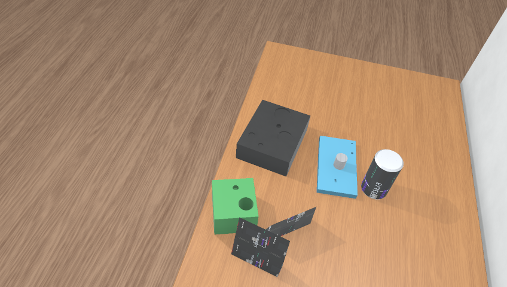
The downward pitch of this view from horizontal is 50 degrees.
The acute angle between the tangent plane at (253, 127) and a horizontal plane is 0 degrees.
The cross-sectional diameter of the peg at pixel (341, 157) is 1.1 in.
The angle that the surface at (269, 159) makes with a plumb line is 0 degrees.
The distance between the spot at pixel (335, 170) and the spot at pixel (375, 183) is 4.4 in.
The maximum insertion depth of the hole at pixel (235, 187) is 0.5 in.
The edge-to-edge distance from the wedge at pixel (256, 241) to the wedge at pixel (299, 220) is 1.4 in.
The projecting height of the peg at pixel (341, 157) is 1.3 in.
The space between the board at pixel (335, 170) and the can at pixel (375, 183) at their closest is 0.5 in.
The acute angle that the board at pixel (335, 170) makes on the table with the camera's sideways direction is 82 degrees.
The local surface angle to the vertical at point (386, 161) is 90 degrees.
